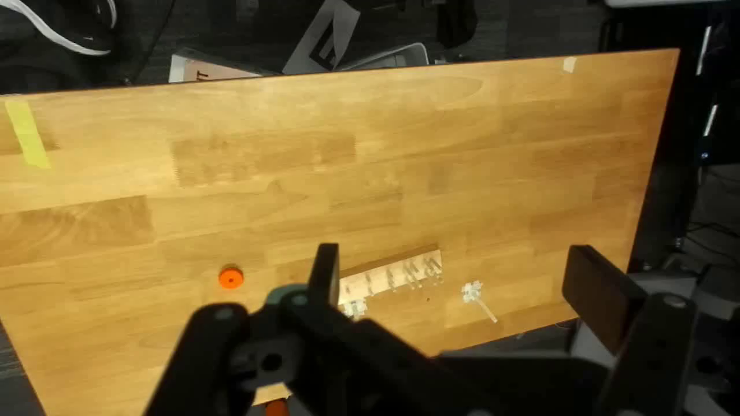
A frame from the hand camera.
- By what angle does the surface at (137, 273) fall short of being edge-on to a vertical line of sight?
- 90 degrees
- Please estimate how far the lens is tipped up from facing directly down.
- 28 degrees
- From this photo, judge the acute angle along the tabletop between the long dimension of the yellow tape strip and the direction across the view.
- 88 degrees
